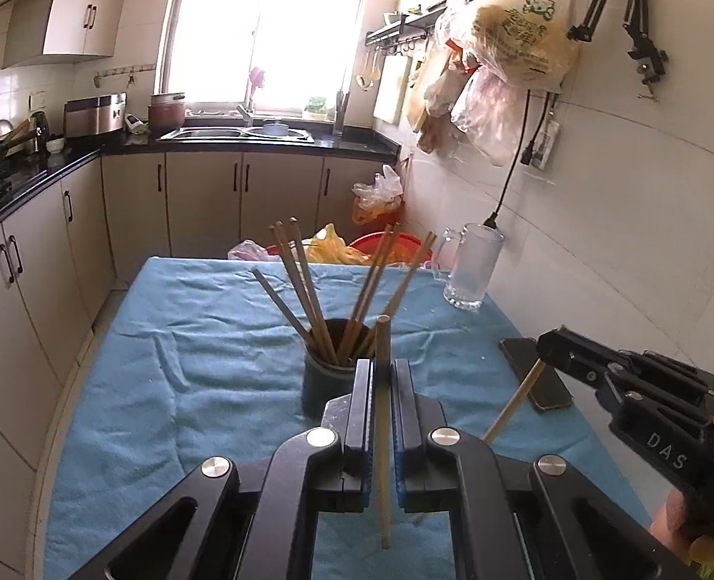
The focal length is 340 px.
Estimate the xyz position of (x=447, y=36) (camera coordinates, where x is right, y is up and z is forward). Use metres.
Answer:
(0.240, 0.715, 0.747)

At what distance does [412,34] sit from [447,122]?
62.7 centimetres

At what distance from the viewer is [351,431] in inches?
3.18

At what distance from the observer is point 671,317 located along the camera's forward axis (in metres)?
0.367

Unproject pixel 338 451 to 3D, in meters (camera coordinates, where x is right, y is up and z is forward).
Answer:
(-0.005, -0.039, 0.076)

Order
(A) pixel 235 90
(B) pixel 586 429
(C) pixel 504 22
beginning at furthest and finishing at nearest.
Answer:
(A) pixel 235 90 > (C) pixel 504 22 > (B) pixel 586 429

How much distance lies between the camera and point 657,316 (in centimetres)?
39.4

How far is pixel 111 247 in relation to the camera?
141.9cm

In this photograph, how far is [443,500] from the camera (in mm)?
64

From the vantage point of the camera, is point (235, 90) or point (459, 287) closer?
point (459, 287)

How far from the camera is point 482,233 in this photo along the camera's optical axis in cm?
61.3

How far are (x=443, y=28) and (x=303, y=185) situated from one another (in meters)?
0.929

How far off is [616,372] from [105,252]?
1.882 metres

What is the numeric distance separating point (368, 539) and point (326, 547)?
40mm

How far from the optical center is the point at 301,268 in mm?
315

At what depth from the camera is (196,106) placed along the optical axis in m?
1.689

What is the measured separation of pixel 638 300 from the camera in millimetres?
434

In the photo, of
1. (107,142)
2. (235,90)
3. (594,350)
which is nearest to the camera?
(594,350)

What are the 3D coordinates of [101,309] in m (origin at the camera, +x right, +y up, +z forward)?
(-1.313, -0.107, 1.393)

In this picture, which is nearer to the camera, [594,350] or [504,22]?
[594,350]

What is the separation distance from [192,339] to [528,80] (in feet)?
2.545

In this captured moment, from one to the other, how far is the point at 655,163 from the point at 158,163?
5.533ft

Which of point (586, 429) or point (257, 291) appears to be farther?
point (257, 291)
